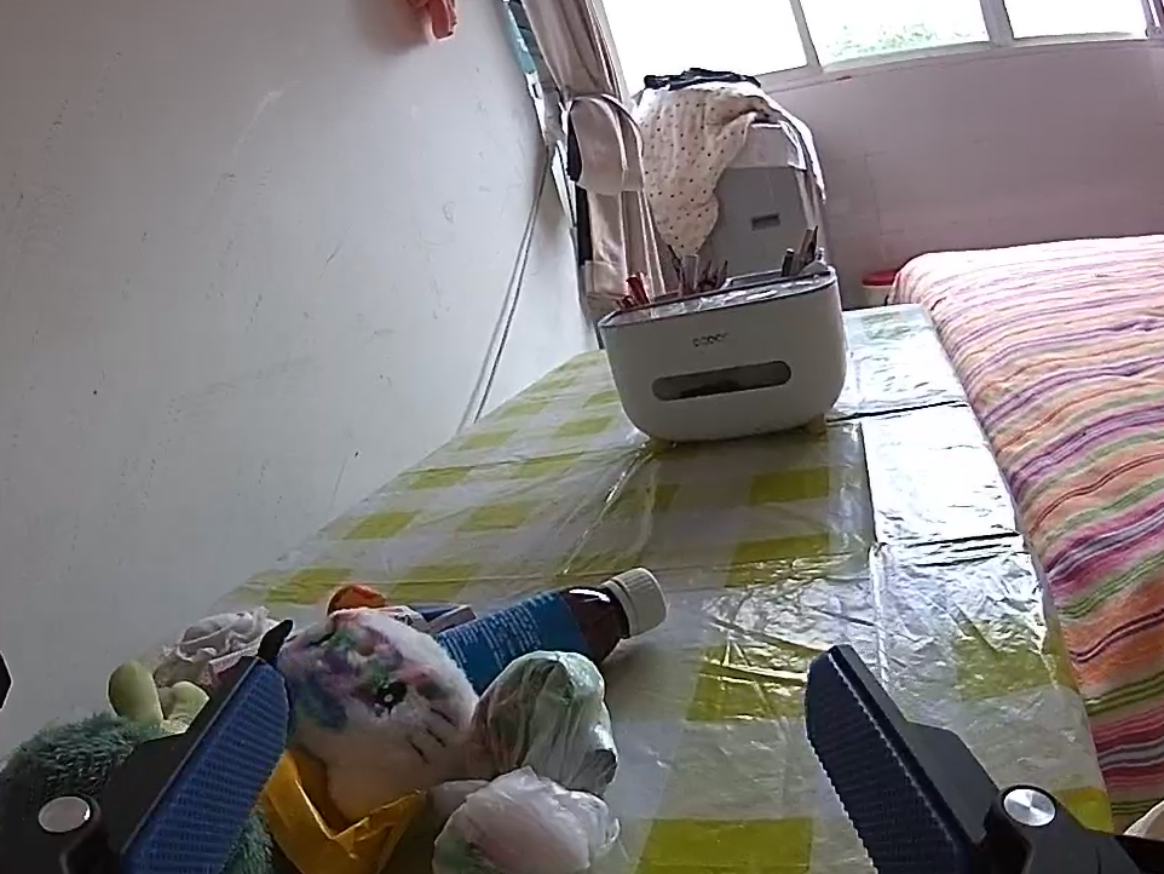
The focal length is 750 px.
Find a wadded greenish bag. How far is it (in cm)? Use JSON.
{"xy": [546, 711], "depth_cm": 23.3}
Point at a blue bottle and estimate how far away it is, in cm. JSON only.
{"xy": [546, 620], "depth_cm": 32.6}
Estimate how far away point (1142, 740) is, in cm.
23.9
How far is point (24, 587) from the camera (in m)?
0.57
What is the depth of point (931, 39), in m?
2.19
